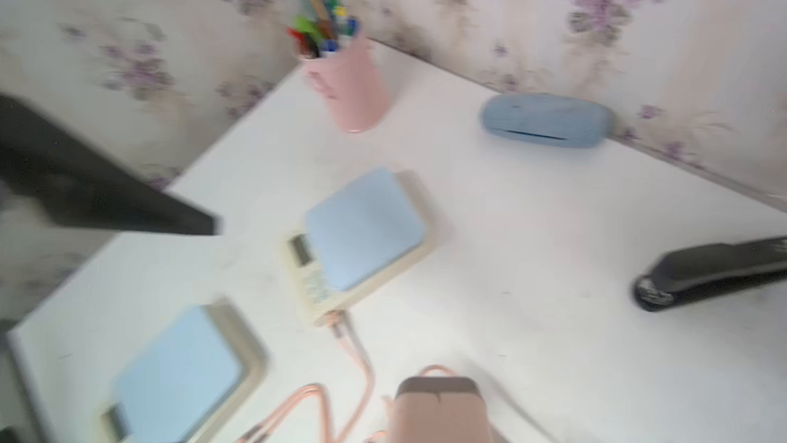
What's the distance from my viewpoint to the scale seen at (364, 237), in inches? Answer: 16.8
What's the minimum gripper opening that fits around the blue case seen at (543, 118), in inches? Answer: 2.3
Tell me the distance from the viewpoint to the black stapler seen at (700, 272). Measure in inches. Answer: 12.1
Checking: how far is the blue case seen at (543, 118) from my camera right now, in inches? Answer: 17.6
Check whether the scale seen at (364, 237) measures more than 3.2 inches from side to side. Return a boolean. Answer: true
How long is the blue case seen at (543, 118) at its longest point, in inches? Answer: 6.3
